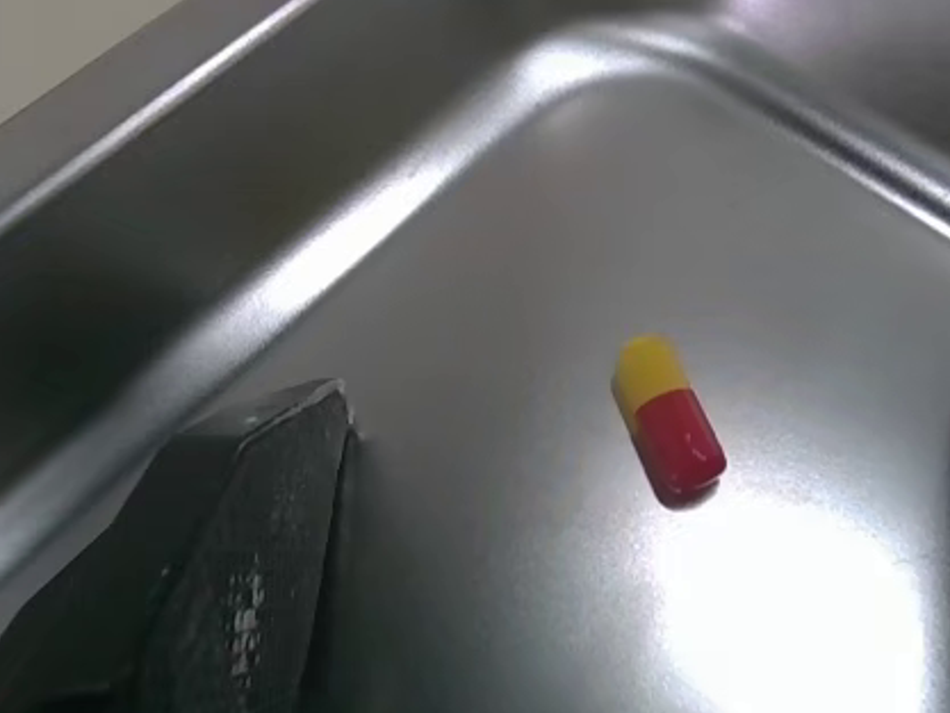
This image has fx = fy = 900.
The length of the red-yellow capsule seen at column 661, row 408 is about 2.0 centimetres.
